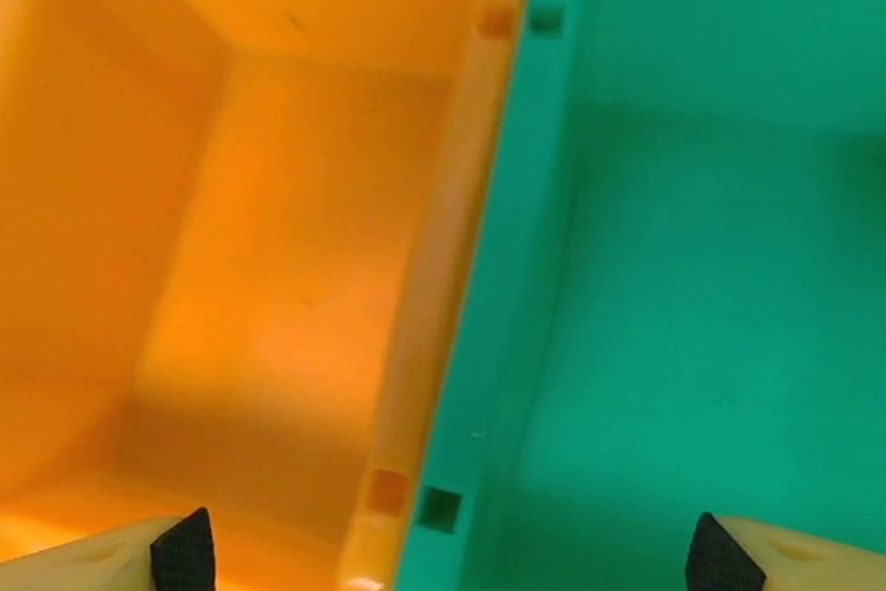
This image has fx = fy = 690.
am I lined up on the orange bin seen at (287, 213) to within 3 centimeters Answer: no
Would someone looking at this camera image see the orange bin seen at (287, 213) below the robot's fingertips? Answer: no
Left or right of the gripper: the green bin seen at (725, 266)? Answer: right
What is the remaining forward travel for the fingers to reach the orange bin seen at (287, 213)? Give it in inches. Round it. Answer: 5 inches
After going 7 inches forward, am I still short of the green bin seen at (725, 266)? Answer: no
